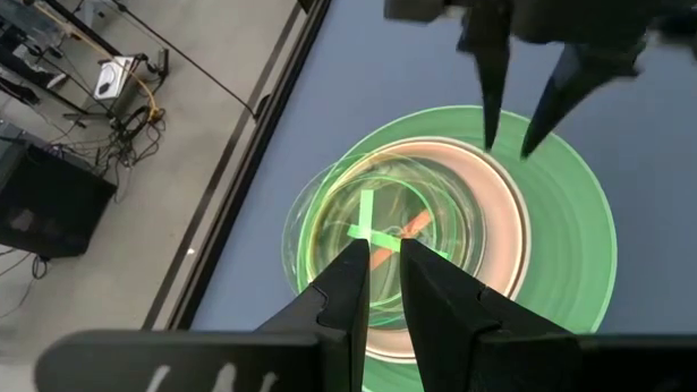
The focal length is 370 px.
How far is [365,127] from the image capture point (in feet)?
1.491

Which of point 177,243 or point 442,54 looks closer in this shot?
point 442,54

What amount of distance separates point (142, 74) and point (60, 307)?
1.727m

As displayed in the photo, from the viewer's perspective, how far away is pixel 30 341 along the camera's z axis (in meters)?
2.060

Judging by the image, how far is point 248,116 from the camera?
2091 mm

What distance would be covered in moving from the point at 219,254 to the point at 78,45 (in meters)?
4.204

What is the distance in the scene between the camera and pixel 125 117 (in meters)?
2.664

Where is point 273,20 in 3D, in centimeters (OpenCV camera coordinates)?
(-49.6, -116.0, 242.5)

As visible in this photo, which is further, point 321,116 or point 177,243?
point 177,243

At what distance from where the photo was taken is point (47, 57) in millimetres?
3749

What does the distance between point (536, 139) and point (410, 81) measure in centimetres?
25.0

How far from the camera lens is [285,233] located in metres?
0.435

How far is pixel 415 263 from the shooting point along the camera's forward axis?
0.088 meters

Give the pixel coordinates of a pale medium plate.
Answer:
[504, 235]

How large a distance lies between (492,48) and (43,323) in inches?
108.03

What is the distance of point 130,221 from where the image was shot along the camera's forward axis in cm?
214.3

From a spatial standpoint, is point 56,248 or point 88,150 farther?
point 88,150

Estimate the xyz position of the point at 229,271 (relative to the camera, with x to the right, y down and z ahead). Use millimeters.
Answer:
(-145, 92, 446)
